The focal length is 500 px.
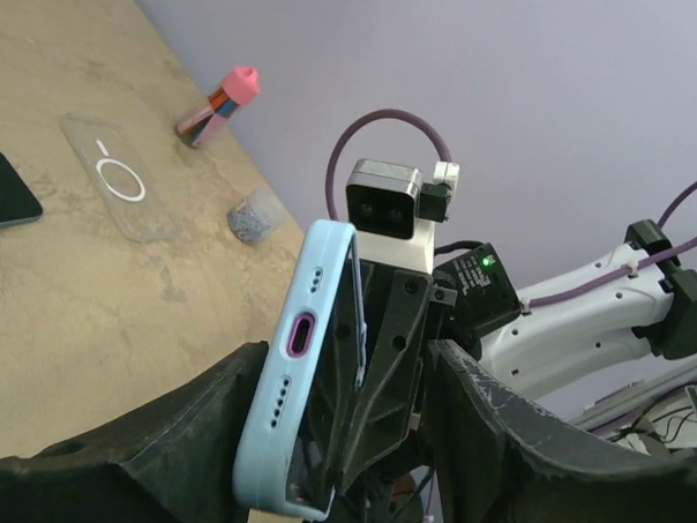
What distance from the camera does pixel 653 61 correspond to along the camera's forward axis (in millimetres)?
652

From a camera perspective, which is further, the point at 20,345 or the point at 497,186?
the point at 497,186

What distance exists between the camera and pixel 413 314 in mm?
270

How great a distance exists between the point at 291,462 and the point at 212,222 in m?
0.55

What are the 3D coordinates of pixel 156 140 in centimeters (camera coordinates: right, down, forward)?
(-23.8, -15.1, 63.1)

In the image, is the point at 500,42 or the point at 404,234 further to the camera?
the point at 500,42

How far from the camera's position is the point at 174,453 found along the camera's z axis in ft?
0.26

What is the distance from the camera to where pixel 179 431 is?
8.2 centimetres

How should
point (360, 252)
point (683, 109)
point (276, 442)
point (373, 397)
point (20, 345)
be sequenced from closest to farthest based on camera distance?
point (276, 442)
point (373, 397)
point (360, 252)
point (20, 345)
point (683, 109)

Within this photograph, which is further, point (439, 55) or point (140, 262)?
point (439, 55)

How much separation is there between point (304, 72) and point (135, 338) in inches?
20.80

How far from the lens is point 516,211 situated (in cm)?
75.4

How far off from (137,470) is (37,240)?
40.9 centimetres

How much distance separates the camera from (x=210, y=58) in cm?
83.2

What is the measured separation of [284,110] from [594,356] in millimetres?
598

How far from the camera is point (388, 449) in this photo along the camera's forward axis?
0.27 meters

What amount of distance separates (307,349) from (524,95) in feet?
2.32

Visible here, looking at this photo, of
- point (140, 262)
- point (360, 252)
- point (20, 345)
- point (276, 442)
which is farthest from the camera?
point (140, 262)

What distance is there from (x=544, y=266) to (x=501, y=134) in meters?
0.21

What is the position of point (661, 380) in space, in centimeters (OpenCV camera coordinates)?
(49.5, 18.7, 74.7)

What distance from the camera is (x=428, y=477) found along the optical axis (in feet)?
2.14

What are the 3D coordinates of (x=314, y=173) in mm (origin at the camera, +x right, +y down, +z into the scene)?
(-55, -146, 832)

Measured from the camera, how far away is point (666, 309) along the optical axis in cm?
40.8
